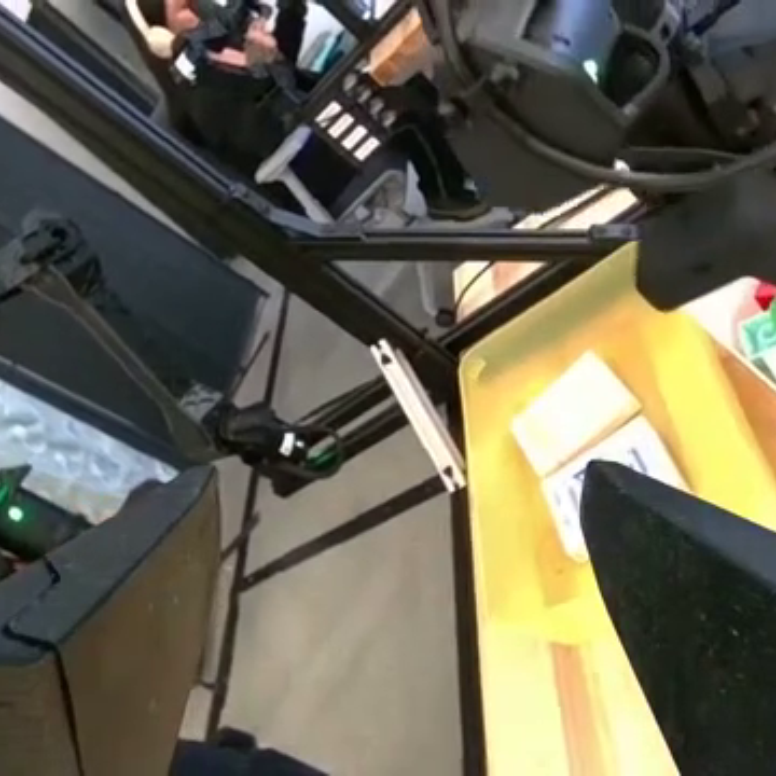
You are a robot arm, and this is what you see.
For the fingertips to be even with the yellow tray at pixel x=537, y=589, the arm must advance 31.8 centimetres.
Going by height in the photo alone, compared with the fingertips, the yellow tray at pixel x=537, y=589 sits lower.
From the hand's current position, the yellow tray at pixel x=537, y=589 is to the right.
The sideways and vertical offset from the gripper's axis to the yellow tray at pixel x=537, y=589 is 12.2 centimetres right and 25.6 centimetres down.
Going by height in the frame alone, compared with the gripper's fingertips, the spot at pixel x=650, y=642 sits lower.
